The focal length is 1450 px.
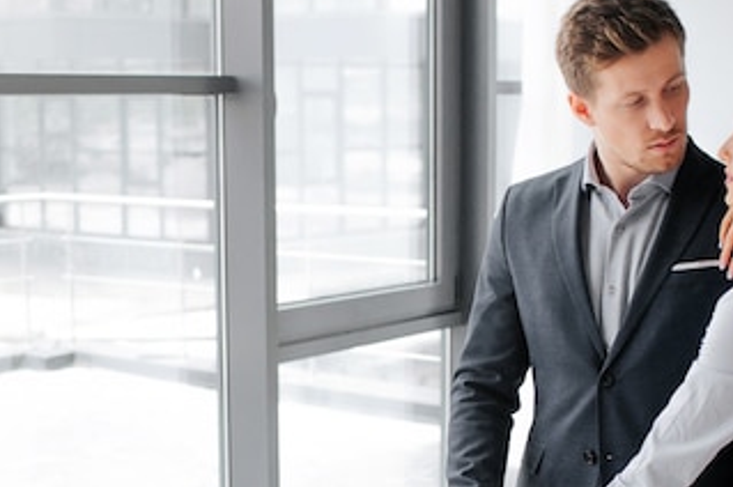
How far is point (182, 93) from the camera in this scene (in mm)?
3188

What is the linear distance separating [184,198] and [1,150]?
556 millimetres

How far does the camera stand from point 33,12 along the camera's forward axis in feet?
9.53

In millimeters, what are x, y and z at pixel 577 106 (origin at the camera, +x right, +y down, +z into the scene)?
(358, -231, 2489)

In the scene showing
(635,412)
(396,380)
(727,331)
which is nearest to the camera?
(727,331)

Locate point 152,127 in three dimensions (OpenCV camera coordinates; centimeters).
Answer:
(-47, -25, 320)

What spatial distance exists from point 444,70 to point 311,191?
61cm

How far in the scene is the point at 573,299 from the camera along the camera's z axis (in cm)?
243

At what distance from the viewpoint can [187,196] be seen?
329cm

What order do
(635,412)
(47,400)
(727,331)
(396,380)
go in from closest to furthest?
(727,331)
(635,412)
(47,400)
(396,380)

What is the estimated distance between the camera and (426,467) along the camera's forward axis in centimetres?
412

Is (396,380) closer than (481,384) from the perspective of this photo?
No

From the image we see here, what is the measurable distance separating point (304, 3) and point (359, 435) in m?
1.14

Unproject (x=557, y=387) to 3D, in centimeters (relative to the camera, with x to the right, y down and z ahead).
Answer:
(32, 24, 246)

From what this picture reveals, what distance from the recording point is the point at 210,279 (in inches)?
132

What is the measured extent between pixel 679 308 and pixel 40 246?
4.30 feet

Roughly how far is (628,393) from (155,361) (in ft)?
4.13

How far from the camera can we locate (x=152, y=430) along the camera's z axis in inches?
128

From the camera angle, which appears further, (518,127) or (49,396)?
(518,127)

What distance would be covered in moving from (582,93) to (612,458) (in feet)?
2.01

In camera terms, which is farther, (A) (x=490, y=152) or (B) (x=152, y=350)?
(A) (x=490, y=152)

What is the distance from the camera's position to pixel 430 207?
4031mm

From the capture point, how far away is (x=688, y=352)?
234 cm
